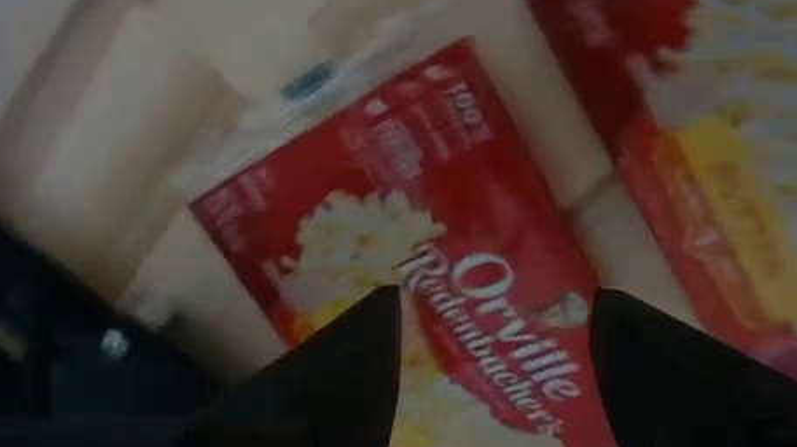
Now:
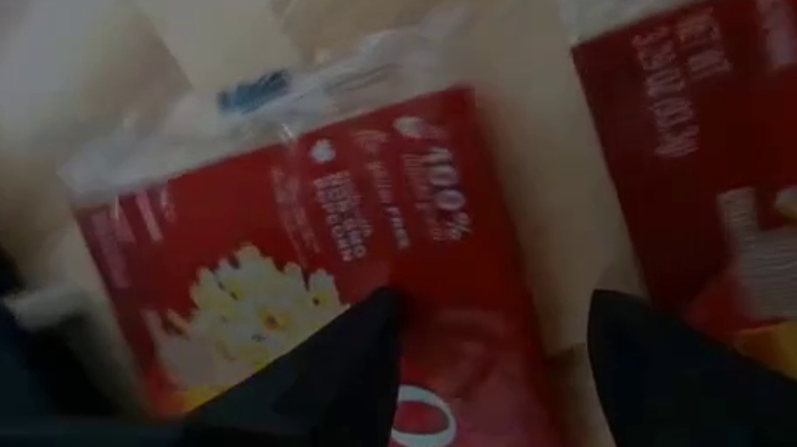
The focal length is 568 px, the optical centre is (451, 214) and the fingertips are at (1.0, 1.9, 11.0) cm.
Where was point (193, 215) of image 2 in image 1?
[288, 179]
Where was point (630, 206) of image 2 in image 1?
[582, 84]
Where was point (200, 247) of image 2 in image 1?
[297, 201]
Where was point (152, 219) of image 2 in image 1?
[256, 190]
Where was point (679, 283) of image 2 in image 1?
[615, 121]
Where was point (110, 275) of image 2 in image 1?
[227, 244]
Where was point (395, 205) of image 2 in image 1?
[435, 130]
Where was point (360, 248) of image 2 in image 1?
[416, 168]
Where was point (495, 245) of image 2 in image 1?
[510, 138]
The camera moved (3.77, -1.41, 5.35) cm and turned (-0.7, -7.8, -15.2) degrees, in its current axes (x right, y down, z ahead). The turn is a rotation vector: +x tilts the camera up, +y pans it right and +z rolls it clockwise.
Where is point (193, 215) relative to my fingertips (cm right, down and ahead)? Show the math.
Match in image 1: (288, 179)
Lens distortion: small
Without the rotation = (288, 179) rotated by (0.7, 7.8, 15.2) degrees = (383, 143)
Shift in x = 383 - 193 = 190 px
Pixels from centre = 383 - 451 = -68 px
Depth = (focal length * move right - pixels from centre * move ahead) / shift = (568 * 3.77 - (-68) * 5.35) / 190 = (2141.36 - (-363.8)) / 190 = 2505.16 / 190 = 13.2 cm
Right of the camera = (x - centre x) * depth / focal length = (193 - 451) * 13.2 / 568 = -6.0 cm
Down from the camera = (y - centre y) * depth / focal length = (215 - 214) * 13.2 / 568 = 0.0 cm
From the fingertips = (right, down, depth) - fingertips = (-6.0, 0.0, 13.2) - (1.0, 1.9, 11.0) = (-7.0, -1.9, 2.2) cm
Would closing now pinch that exact spot? no
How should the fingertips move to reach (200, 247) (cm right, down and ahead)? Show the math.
Match in image 1: (297, 201)
Lens distortion: small
Without the rotation = (297, 201) rotated by (0.7, 7.8, 15.2) degrees = (386, 166)
Shift in x = 386 - 200 = 186 px
Pixels from centre = 386 - 451 = -65 px
Depth = (focal length * move right - pixels from centre * move ahead) / shift = (568 * 3.77 - (-65) * 5.35) / 186 = (2141.36 - (-347.75)) / 186 = 2489.11 / 186 = 13.4 cm
Right of the camera = (x - centre x) * depth / focal length = (200 - 451) * 13.4 / 568 = -5.9 cm
Down from the camera = (y - centre y) * depth / focal length = (247 - 214) * 13.4 / 568 = 0.8 cm
From the fingertips = (right, down, depth) - fingertips = (-5.9, 0.8, 13.4) - (1.0, 1.9, 11.0) = (-6.9, -1.1, 2.4) cm
Would closing now pinch that exact spot? no
